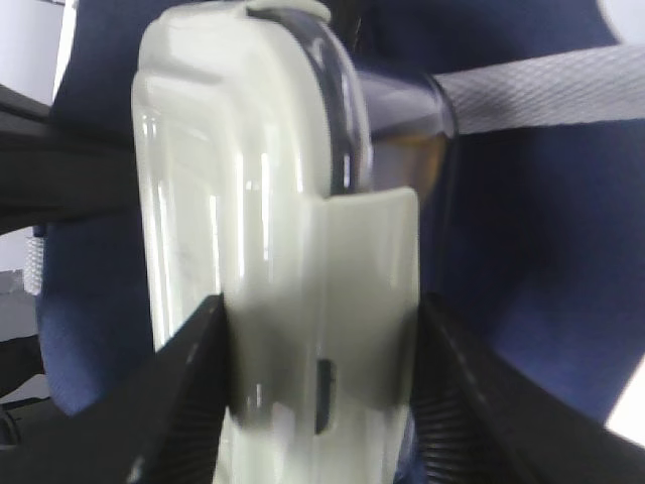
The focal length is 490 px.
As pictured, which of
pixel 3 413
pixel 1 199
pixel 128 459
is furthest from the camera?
pixel 3 413

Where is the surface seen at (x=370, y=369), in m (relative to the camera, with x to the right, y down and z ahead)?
(0.009, 0.028, 0.096)

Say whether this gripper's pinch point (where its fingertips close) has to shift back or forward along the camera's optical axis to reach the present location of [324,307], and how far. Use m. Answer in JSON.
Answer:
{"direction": "back", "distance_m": 0.030}

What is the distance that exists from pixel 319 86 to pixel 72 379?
194mm

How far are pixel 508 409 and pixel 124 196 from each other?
18.4cm

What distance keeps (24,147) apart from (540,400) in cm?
16.9

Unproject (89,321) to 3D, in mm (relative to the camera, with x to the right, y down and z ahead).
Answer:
(-103, 43, 217)

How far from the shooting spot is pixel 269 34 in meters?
0.09

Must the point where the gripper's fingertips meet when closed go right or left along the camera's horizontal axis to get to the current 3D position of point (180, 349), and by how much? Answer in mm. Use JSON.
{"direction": "left", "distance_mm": 25}

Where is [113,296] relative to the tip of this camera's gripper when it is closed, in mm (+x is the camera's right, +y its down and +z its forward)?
(-92, 7, 98)

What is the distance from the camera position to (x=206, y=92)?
0.10 meters

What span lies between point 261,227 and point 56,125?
0.13 m

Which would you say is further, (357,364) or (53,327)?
(53,327)

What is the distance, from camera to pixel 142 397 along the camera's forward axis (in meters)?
0.08

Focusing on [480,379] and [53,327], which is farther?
[53,327]

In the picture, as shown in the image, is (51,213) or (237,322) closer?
(237,322)

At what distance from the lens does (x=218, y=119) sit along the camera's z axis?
0.10m

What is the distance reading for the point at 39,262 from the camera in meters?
0.22

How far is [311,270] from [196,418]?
0.103 feet

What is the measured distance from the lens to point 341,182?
0.09 metres

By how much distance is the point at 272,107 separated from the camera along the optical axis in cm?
8.9

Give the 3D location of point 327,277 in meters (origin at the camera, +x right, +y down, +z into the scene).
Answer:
(0.000, 0.010, 0.089)

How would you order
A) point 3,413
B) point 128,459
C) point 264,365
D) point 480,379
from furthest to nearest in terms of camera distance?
1. point 3,413
2. point 264,365
3. point 480,379
4. point 128,459

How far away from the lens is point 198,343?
0.301 ft

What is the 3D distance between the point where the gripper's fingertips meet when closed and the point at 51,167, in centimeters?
12.3

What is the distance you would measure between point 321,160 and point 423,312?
0.04 metres

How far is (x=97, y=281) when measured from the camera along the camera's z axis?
0.22 meters
